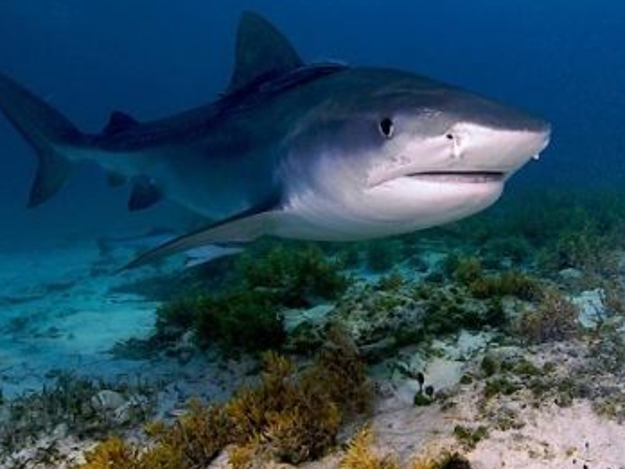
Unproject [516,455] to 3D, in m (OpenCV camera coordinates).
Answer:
(1.05, 1.13, 3.13)

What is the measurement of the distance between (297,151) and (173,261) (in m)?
9.09

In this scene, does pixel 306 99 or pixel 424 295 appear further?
pixel 424 295

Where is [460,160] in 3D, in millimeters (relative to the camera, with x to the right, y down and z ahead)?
(741, -367, 2983)

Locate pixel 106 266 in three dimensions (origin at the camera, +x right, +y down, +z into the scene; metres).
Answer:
(-4.51, 0.68, 15.00)

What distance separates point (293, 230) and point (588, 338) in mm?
2358

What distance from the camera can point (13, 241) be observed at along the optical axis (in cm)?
2631

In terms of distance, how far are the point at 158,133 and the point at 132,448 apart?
10.7ft

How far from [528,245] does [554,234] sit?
0.89 meters

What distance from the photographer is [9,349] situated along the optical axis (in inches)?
322

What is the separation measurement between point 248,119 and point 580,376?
3.12 meters

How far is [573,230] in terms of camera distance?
28.4ft

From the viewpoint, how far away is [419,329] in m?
4.88

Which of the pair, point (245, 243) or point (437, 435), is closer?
point (437, 435)

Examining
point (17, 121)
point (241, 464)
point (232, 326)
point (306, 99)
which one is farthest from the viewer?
point (17, 121)

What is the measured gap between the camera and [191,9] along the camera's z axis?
75830 mm

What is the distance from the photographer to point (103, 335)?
805 centimetres

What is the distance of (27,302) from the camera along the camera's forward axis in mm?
12731

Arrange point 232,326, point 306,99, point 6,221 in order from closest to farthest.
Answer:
point 306,99, point 232,326, point 6,221

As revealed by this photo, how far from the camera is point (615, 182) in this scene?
21.5 metres

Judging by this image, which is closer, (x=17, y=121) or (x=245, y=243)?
(x=245, y=243)

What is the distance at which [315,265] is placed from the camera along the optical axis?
6.41 metres

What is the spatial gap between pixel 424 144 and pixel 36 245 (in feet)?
75.9
